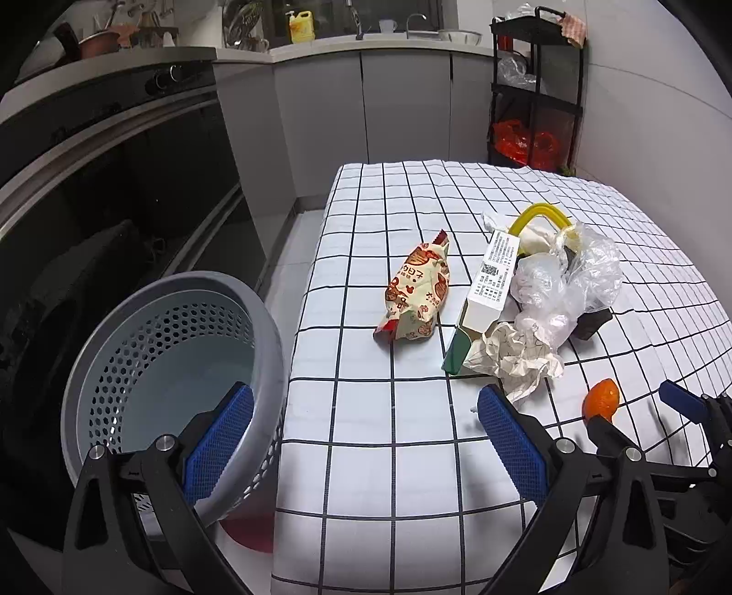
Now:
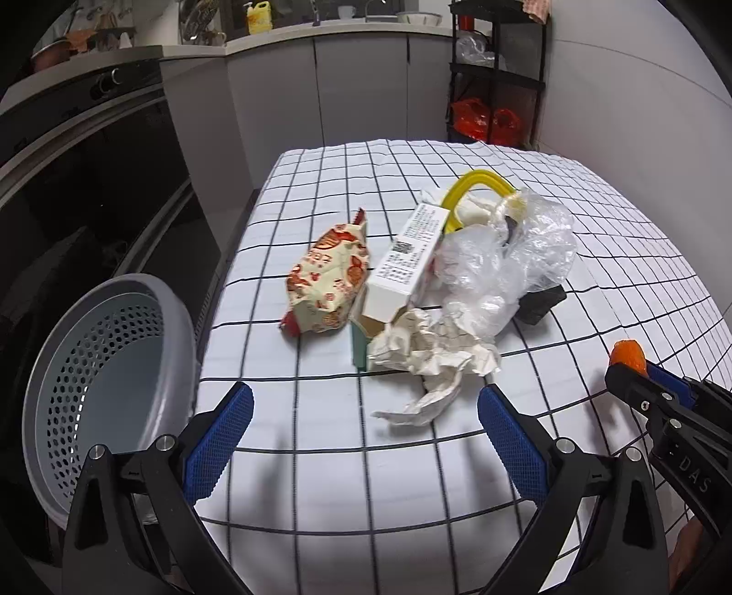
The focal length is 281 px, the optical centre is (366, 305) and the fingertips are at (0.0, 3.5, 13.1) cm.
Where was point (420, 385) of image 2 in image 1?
[497, 388]
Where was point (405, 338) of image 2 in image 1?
[498, 346]
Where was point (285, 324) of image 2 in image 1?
[384, 330]
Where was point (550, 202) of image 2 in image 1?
[598, 235]
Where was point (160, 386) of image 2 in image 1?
[255, 382]
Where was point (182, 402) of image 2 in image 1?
[277, 399]
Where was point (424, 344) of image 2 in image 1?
[508, 352]
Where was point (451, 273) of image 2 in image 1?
[525, 294]
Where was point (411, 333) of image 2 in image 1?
[500, 342]
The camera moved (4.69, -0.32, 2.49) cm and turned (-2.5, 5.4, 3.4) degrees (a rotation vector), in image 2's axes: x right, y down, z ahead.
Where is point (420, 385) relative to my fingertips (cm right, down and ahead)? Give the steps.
Match in image 1: (497, 388)
Lens distortion: too large to triangulate
Depth ~ 16.4 cm
Right of the camera ~ 3.3 cm
Down from the camera ~ 4.8 cm
Offset = (right, down, depth) - fingertips = (3.3, 4.8, 16.4) - (0.0, 3.5, 13.1) = (3.3, 1.3, 3.3) cm
If I closed now, would that point be between the fingertips? no
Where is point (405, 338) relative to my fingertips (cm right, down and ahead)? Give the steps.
Match in image 1: (498, 346)
Lens distortion: too large to triangulate
Depth ~ 13.9 cm
Right of the camera = (x - centre x) * depth / focal length = (405 - 366) * 13.9 / 281 = 1.9 cm
Down from the camera = (y - centre y) * depth / focal length = (338 - 305) * 13.9 / 281 = 1.6 cm
Offset = (right, down, depth) - fingertips = (1.9, 1.6, 13.9) - (0.0, 3.5, 13.1) = (1.9, -1.9, 0.8) cm
If I closed now, would that point be between the fingertips? maybe
